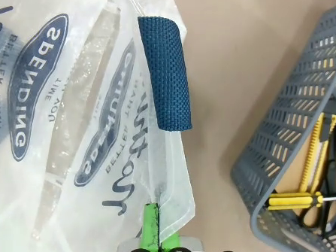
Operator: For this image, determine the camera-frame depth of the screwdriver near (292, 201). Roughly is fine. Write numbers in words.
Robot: twenty-eight centimetres
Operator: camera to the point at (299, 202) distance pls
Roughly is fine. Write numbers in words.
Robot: twenty-eight centimetres
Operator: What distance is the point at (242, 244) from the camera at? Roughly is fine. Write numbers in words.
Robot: thirty-two centimetres
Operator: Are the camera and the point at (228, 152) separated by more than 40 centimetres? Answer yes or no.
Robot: no
